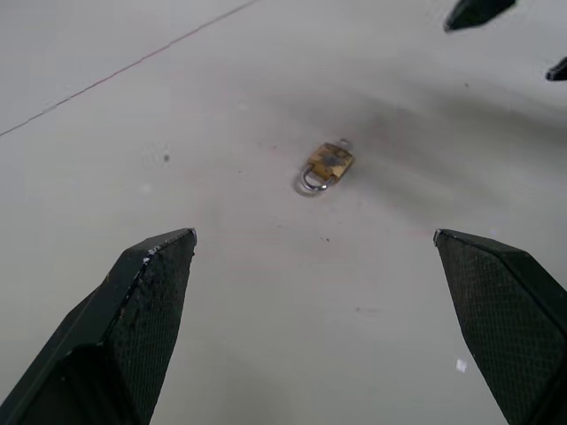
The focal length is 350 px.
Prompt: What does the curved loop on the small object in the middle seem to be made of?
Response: Shiny metal

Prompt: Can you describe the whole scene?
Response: A small brass-coloured padlock lies on a pale, slightly marked surface. Dark gripper fingers reach in from the lower left and lower right, and more dark parts show at the upper right. A thin reddish line crosses the upper left of the surface.

Prompt: If I'm looking through this camera, how far away is the brass padlock at x=329, y=163?
Response: About 22.3 centimeters from the camera.

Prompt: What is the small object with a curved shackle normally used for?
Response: It is normally used to lock things such as gates, lockers or boxes.

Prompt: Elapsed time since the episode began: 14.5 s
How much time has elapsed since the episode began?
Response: 14.5 s

